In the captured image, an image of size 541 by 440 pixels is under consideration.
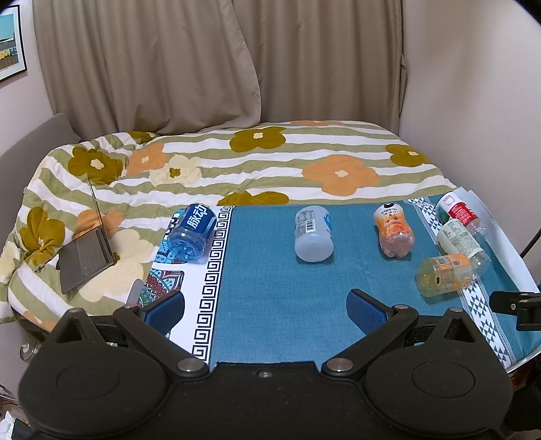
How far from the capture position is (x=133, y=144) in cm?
125.2

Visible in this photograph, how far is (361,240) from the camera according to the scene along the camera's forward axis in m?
0.412

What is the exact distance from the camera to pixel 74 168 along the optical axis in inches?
34.58

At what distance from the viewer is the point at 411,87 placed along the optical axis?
1.054 meters

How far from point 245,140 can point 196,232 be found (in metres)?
0.837

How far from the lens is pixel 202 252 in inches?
15.57

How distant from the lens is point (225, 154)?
1056 millimetres

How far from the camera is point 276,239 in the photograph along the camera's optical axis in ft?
1.410

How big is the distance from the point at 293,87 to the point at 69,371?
1.516m

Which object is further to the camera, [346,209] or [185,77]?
[185,77]

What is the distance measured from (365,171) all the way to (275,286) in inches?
28.00

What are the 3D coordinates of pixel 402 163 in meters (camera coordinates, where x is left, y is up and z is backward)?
(-0.569, 0.295, -0.910)

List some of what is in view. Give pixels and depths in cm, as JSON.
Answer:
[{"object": "open laptop", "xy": [89, 252], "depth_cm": 68.3}, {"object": "floral striped quilt", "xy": [257, 162], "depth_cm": 97.2}, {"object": "blue cloth", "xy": [281, 281], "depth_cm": 36.9}]

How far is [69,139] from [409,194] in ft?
6.030

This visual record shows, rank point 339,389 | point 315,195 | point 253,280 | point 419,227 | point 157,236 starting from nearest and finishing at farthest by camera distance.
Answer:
point 339,389 → point 253,280 → point 419,227 → point 157,236 → point 315,195

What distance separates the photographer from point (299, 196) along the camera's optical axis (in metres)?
0.813

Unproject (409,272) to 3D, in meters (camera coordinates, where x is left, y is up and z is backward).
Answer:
(-0.230, -0.060, -0.354)

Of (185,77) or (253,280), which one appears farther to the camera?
(185,77)
